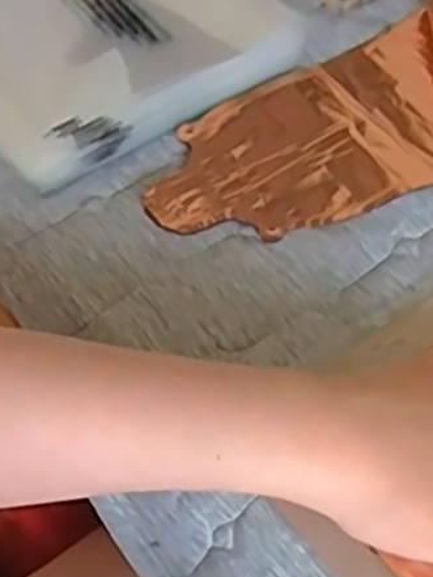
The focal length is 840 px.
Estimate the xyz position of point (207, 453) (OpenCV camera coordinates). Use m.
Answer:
(-0.004, 0.068, 0.346)

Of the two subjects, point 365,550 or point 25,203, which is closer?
point 365,550

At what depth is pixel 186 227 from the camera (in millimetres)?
486

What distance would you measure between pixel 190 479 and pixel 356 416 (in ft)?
0.247

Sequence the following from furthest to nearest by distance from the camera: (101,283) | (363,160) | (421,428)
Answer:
1. (363,160)
2. (101,283)
3. (421,428)

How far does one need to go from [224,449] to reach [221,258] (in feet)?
0.504

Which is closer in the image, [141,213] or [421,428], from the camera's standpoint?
[421,428]

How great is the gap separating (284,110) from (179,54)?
7.7 cm

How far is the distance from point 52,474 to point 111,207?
185mm

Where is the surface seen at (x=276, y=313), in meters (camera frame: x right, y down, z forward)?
(0.033, 0.014, 0.456)

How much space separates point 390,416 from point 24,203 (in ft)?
0.821

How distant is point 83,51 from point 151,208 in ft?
0.428

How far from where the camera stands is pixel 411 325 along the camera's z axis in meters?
0.451

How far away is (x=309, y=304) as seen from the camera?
460mm

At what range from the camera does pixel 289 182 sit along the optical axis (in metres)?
0.509

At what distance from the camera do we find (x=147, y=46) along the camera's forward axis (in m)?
0.561

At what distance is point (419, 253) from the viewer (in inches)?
19.03

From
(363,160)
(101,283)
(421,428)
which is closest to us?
(421,428)

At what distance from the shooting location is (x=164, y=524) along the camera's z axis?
437mm

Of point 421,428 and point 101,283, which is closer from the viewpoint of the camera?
point 421,428

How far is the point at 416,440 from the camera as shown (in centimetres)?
35.7

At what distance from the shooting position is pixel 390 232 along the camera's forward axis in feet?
1.611

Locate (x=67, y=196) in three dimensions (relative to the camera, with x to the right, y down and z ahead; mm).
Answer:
(-88, -54, 506)
